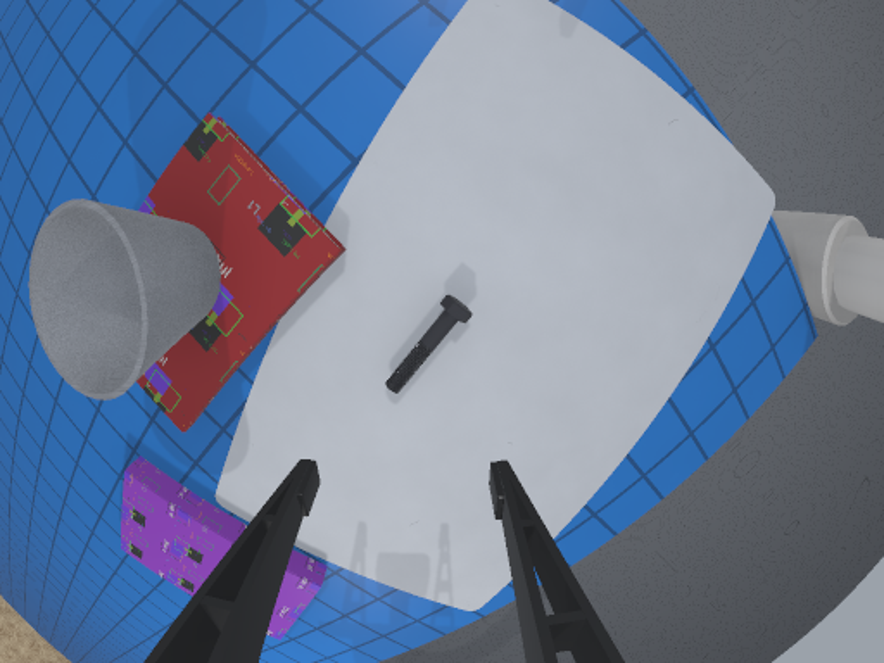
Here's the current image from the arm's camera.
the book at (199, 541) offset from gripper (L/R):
left 17.9 centimetres
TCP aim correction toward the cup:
left 17.6 centimetres and up 3.9 centimetres
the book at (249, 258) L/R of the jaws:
left
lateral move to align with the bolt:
right 0.6 centimetres
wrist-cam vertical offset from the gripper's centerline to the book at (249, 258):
up 4.9 centimetres
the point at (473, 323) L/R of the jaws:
right
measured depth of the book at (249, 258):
19.8 centimetres
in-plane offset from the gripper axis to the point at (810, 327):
right 31.4 centimetres and up 0.5 centimetres
